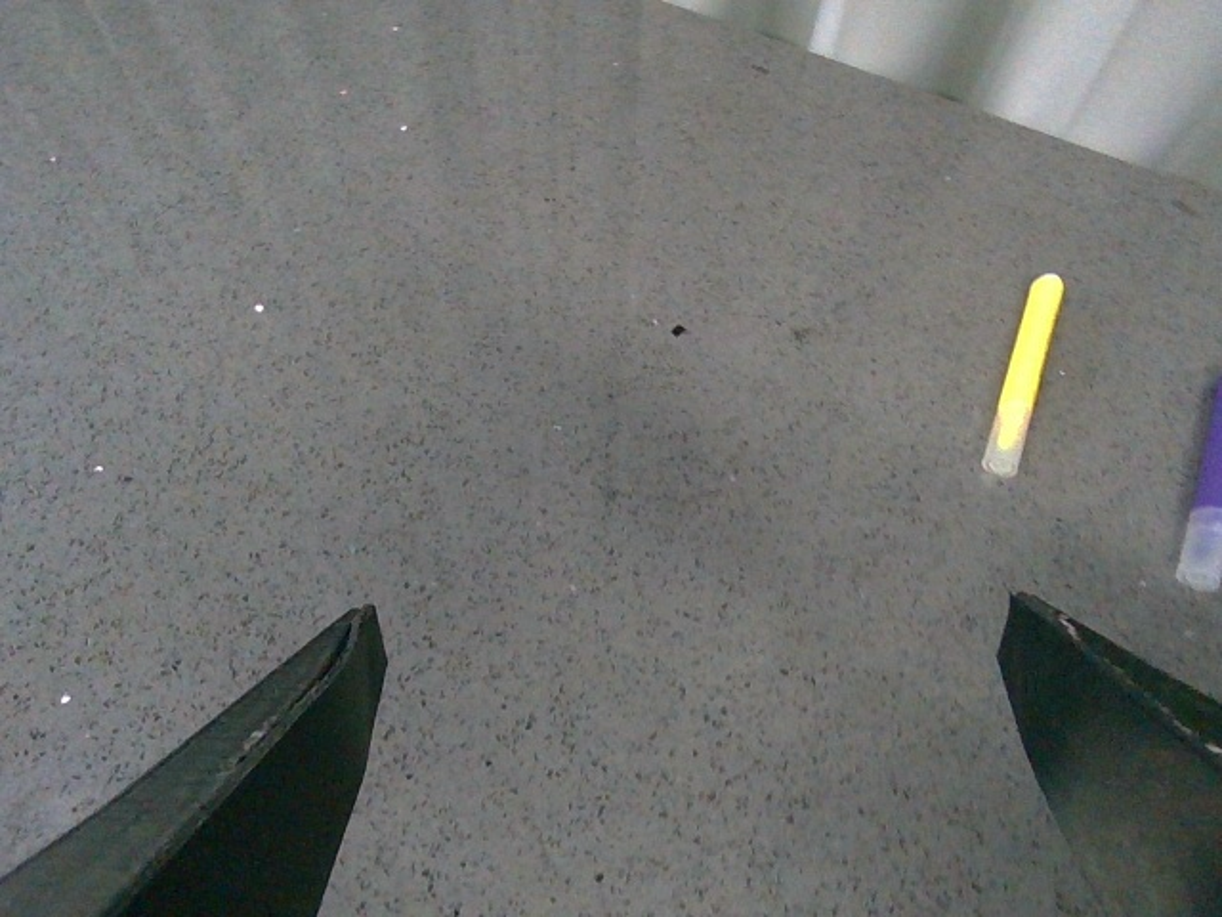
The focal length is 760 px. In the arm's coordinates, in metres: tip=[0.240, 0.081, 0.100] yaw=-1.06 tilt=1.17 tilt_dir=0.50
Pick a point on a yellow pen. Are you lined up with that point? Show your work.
Yellow pen: at (1020, 390)
Going straight down, the gripper lands at: (605, 881)
Offset right in the image ≈ 0.198 m
Offset up in the image ≈ 0.212 m
Image right, in the arm's axes = (cos(yaw), sin(yaw)) = (cos(-1.06), sin(-1.06)) = (0.489, -0.872)
Image up, in the arm's axes = (-sin(yaw), cos(yaw)) = (0.872, 0.489)
Move = offset right × image right + offset up × image up = 0.198 × (0.489, -0.872) + 0.212 × (0.872, 0.489) = (0.282, -0.069) m
Target = tip + move = (0.240, 0.081) + (0.282, -0.069) = (0.522, 0.012) m
Distance to move = √(0.282² + (-0.069)²) = 0.290 m
Lined up (within 0.02 m)? 0.290 ≥ 0.02, so no
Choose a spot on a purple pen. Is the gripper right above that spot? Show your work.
Purple pen: at (1198, 572)
Going straight down, the gripper lands at: (605, 881)
Offset right in the image ≈ 0.251 m
Offset up in the image ≈ 0.118 m
Image right, in the arm's axes = (cos(yaw), sin(yaw)) = (cos(-1.06), sin(-1.06)) = (0.489, -0.872)
Image up, in the arm's axes = (-sin(yaw), cos(yaw)) = (0.872, 0.489)
Move = offset right × image right + offset up × image up = 0.251 × (0.489, -0.872) + 0.118 × (0.872, 0.489) = (0.226, -0.161) m
Target = tip + move = (0.240, 0.081) + (0.226, -0.161) = (0.466, -0.080) m
Distance to move = √(0.226² + (-0.161)²) = 0.277 m
Lined up (within 0.02 m)? 0.277 ≥ 0.02, so no
